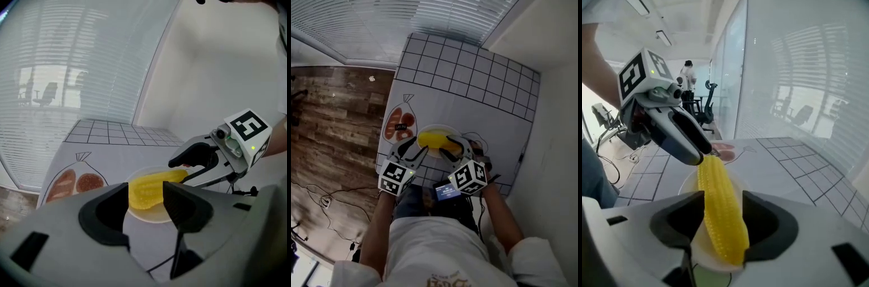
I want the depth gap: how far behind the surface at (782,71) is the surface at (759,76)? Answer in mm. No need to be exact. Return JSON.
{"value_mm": 206}

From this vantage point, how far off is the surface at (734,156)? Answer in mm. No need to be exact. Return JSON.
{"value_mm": 251}

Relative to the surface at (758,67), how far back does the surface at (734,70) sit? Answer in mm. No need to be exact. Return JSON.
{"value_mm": 456}

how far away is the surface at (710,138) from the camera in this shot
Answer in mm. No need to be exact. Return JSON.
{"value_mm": 2011}

